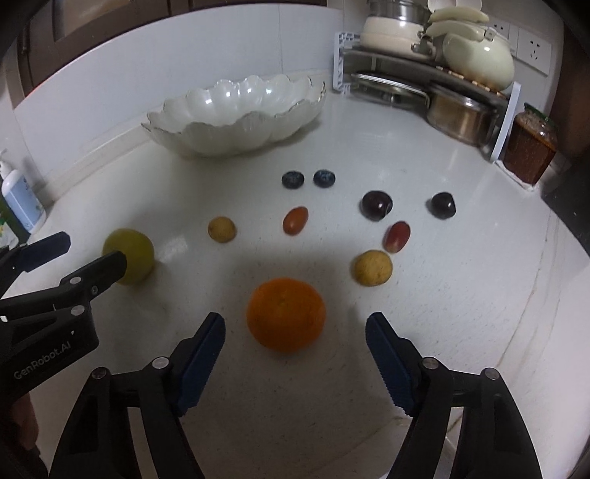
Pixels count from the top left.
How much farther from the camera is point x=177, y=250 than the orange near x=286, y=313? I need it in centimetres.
Approximately 7.6cm
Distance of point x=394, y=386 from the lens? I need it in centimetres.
Approximately 6.9cm
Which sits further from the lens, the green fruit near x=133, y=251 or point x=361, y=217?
Point x=361, y=217
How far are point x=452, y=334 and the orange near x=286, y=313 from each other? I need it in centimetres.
Approximately 12.3cm
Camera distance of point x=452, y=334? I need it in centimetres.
Approximately 13.2cm
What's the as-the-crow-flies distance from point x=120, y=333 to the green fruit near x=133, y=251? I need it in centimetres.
Approximately 6.9cm
